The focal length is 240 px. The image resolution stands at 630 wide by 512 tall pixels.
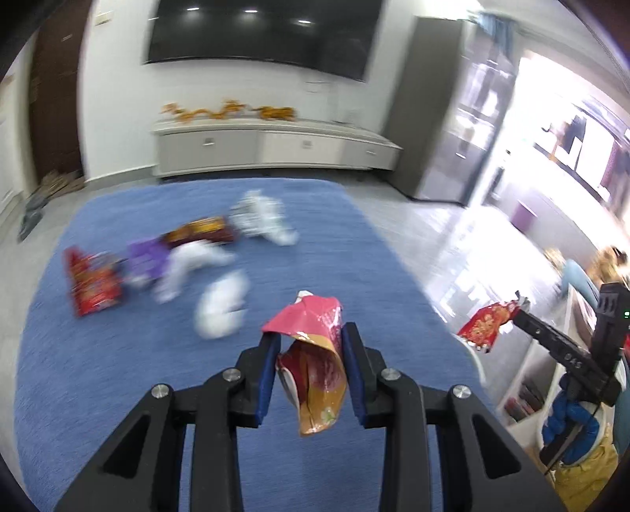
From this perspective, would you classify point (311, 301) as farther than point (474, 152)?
No

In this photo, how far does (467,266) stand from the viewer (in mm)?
1365

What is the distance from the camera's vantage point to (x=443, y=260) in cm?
134.1

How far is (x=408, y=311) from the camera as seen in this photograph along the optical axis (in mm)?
304

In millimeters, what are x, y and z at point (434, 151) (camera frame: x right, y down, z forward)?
(961, -891, 1561)

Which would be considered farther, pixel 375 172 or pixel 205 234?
pixel 375 172

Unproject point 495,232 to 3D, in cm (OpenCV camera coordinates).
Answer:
(199.4, -34.9, 205.4)

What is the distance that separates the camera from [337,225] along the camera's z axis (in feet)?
1.369

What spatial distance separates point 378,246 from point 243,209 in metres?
0.229

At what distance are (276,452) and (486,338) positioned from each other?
205 millimetres

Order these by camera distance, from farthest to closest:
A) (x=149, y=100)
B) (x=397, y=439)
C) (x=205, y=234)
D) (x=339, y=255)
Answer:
(x=149, y=100)
(x=339, y=255)
(x=205, y=234)
(x=397, y=439)

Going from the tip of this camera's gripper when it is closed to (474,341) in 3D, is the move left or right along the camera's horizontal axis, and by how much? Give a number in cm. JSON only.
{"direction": "right", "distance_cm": 14.5}

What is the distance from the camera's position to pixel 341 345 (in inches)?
4.03

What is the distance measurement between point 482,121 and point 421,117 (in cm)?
69.3

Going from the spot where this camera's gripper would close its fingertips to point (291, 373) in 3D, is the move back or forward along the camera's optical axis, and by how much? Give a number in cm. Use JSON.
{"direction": "back", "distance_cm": 3.0}

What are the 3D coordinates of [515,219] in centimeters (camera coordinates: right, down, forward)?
(301.3, -67.3, 257.3)

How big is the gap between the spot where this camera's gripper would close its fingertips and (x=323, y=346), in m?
0.036

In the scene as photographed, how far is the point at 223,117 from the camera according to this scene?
4.082 feet

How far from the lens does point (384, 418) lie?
0.064 m

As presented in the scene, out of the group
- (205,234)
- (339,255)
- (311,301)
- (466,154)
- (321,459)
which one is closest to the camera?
(311,301)

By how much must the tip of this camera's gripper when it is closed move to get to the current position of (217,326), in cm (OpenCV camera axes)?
(-9.3, 2.6, 9.0)

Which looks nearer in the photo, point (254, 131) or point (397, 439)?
point (397, 439)

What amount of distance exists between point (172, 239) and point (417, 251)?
4.336ft

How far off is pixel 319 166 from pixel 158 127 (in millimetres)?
1145

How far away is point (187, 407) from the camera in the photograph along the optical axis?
0.062m

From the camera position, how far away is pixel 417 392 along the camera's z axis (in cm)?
6.5

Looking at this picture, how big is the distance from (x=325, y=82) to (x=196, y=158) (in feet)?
3.618
